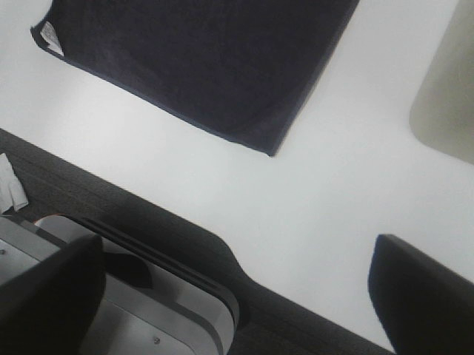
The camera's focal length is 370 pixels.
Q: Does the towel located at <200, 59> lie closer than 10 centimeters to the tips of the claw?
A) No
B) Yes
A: A) No
